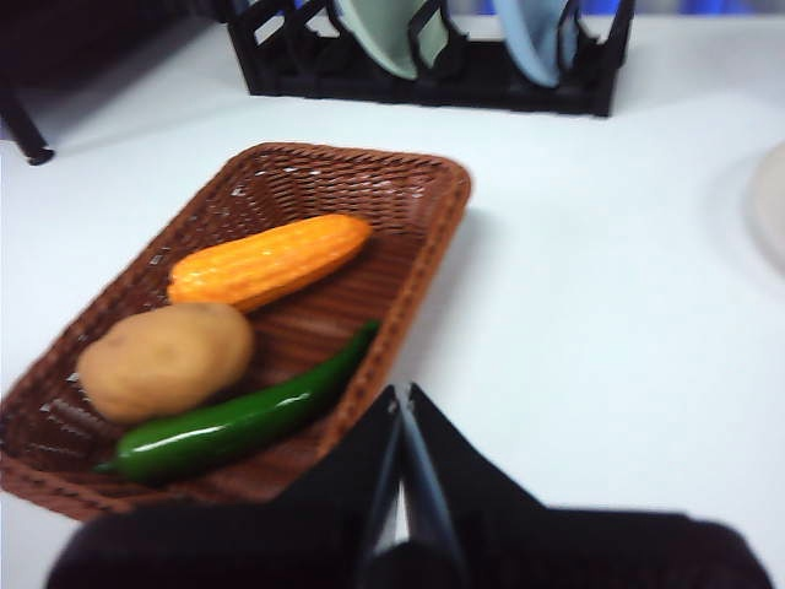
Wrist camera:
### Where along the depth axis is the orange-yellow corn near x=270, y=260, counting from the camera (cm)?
Approx. 36.2 centimeters

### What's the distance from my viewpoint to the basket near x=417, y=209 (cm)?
Approx. 41.9 centimeters

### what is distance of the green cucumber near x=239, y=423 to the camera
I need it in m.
Approx. 0.291 meters

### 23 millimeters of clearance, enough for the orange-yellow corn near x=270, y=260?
No

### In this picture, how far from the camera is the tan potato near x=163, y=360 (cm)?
Approx. 28.9 centimeters

